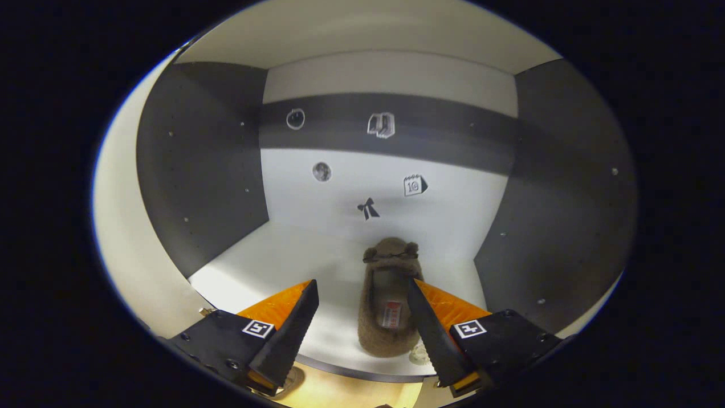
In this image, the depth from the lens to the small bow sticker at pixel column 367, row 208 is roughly 13.1 inches.
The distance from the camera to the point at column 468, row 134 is 9.2 inches.
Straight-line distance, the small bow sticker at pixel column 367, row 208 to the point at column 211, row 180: 11.8 inches.
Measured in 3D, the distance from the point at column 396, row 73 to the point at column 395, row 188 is 9.0 inches.
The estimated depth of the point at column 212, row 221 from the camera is 9.9 inches.
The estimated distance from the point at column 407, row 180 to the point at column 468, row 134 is 5.4 inches.
